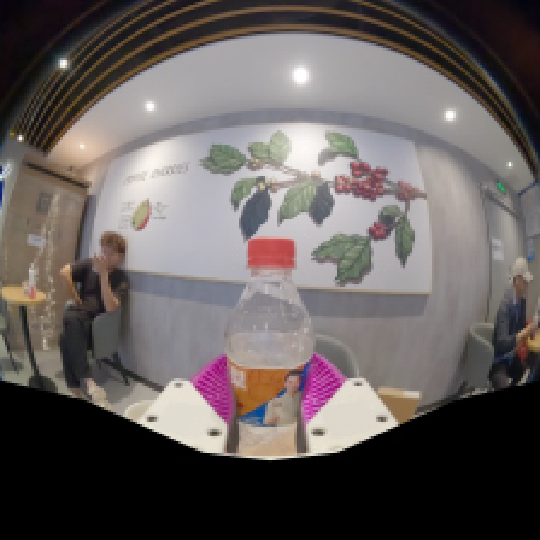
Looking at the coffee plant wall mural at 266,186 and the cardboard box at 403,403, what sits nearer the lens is the cardboard box.
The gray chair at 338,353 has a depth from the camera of 98.3cm.
